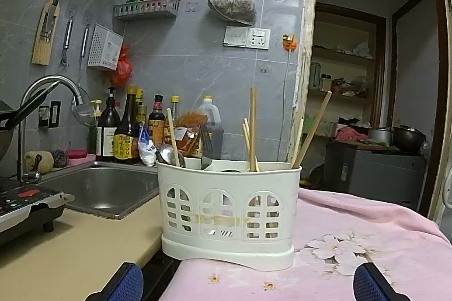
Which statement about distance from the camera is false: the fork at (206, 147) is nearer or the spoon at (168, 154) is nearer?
The fork is nearer

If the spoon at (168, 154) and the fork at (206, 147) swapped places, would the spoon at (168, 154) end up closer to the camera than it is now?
No

